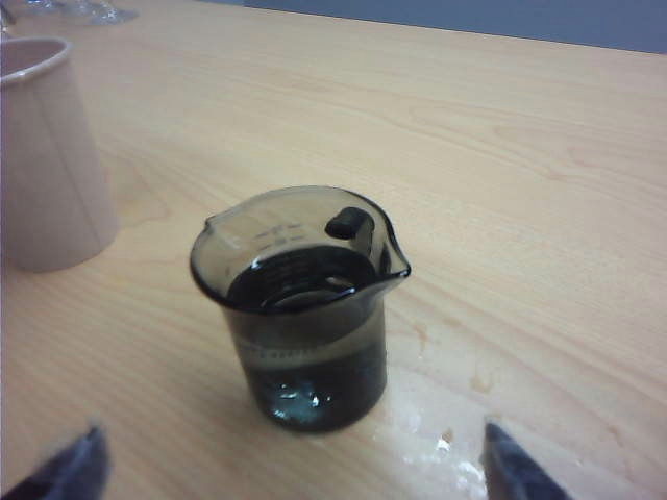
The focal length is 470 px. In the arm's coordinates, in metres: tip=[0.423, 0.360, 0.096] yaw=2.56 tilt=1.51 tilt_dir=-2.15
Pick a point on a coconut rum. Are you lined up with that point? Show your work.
Coconut rum: at (299, 283)
Where the gripper would land if lowered vertically: below the picture
Error right in the picture ≈ -0.007 m
Error up in the picture ≈ 0.069 m
Picture right, in the arm's axes = (cos(yaw), sin(yaw)) = (cos(2.56), sin(2.56)) = (-0.836, 0.549)
Picture up, in the arm's axes = (-sin(yaw), cos(yaw)) = (-0.549, -0.836)
Move = error right × picture right + error up × picture up = -0.007 × (-0.836, 0.549) + 0.069 × (-0.549, -0.836) = (-0.032, -0.062) m
Goal = tip + move = (0.423, 0.360) + (-0.032, -0.062) = (0.391, 0.298) m
Distance to move = √((-0.032)² + (-0.062)²) = 0.070 m
Lined up (within 0.02 m)? 0.070 ≥ 0.02, so no
